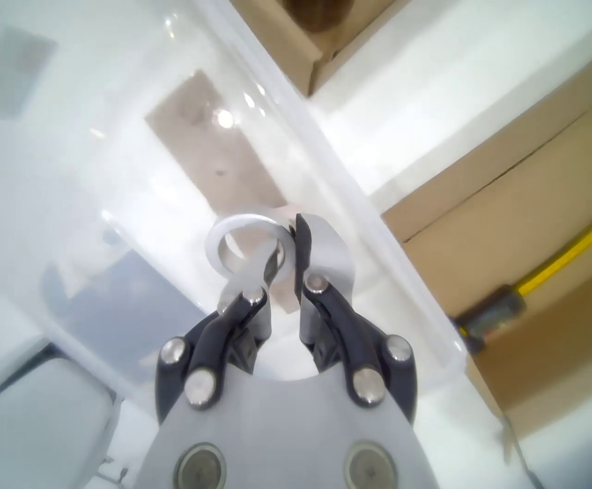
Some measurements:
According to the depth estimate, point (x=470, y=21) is 14 cm from the camera.
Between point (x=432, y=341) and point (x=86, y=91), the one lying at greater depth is point (x=432, y=341).
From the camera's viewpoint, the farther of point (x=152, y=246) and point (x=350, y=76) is point (x=152, y=246).
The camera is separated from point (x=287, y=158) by 18 cm.
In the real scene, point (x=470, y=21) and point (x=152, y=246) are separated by 31 cm, point to point.
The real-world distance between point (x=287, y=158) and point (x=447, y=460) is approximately 52 cm.
